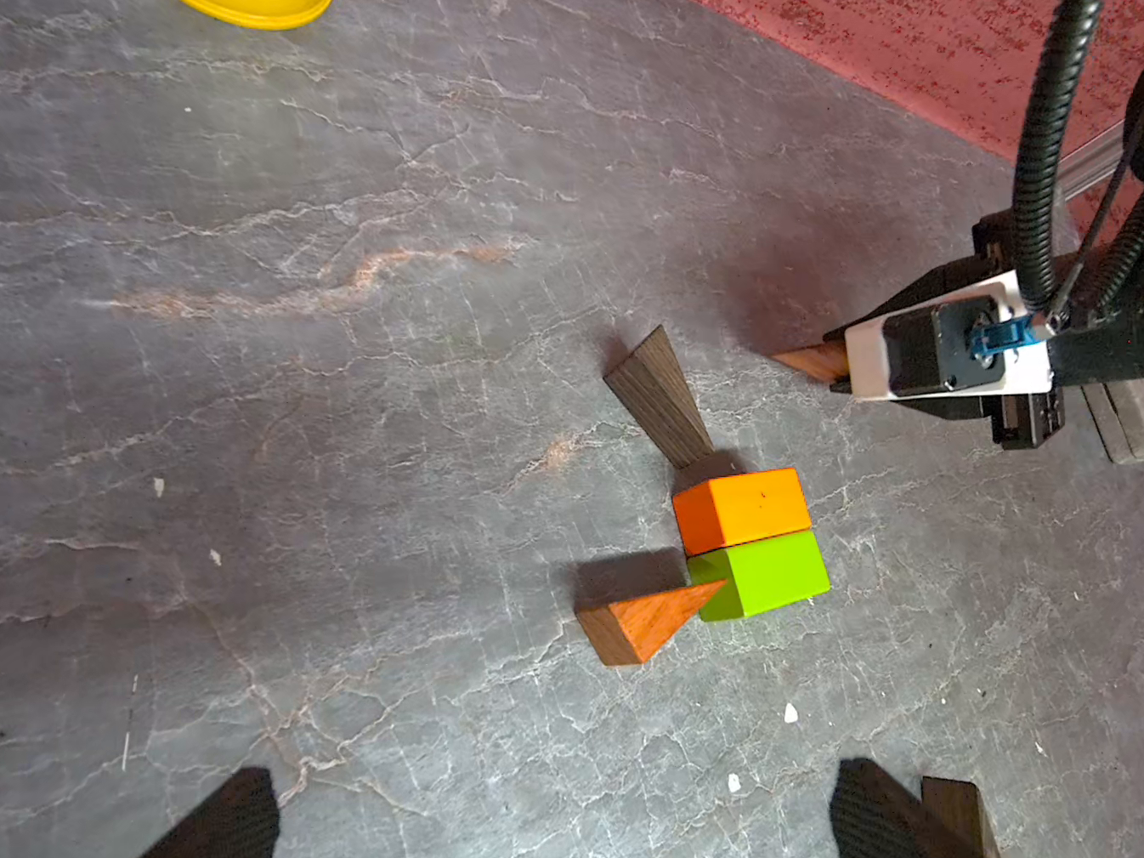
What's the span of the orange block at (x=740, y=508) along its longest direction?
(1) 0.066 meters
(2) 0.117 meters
1
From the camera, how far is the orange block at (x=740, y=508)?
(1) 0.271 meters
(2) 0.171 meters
1
